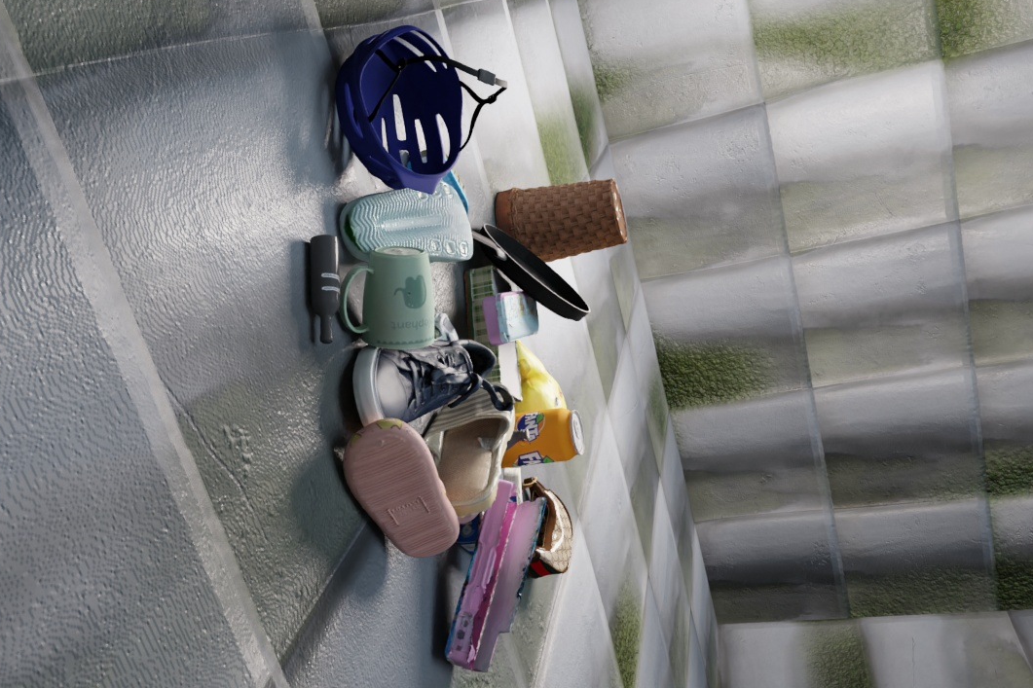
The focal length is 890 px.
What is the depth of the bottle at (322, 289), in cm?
92.5
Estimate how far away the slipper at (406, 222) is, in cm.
110.7
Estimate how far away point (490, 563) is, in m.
1.080
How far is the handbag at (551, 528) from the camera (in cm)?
145.6
